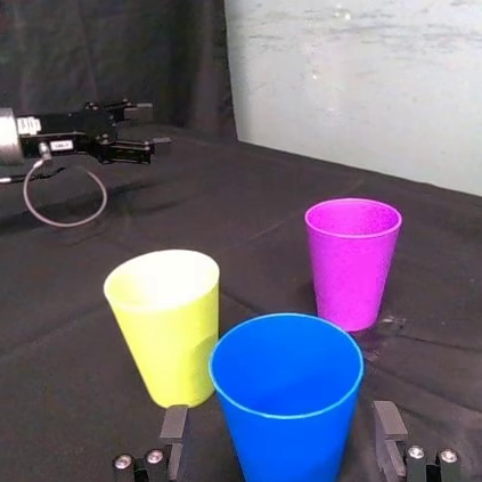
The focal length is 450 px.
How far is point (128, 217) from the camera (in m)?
0.537
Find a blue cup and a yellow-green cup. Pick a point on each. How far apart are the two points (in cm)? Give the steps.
Blue cup: at (288, 401), depth ≈ 22.8 cm
Yellow-green cup: at (165, 325), depth ≈ 22.7 cm
Gap in the image plane ≈ 7.3 cm
Depth gap = 22.8 - 22.7 = 0.1 cm
Total distance = sqrt(gap in the image plane^2 + depth gap^2) = sqrt(7.3^2 + 0.1^2) = 7.3 cm
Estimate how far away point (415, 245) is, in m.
0.430
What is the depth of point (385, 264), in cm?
29.9
